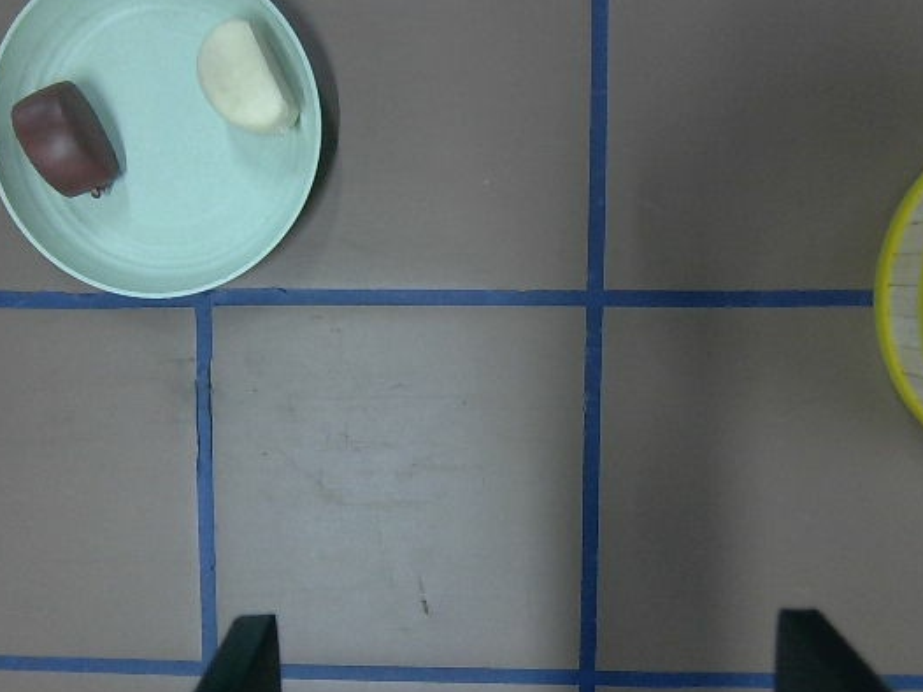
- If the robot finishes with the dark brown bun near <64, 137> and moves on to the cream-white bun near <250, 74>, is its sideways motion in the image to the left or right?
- right
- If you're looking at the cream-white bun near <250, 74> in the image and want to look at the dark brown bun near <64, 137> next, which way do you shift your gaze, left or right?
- left
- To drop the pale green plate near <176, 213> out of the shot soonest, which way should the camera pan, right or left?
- right
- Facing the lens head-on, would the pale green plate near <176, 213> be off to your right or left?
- right
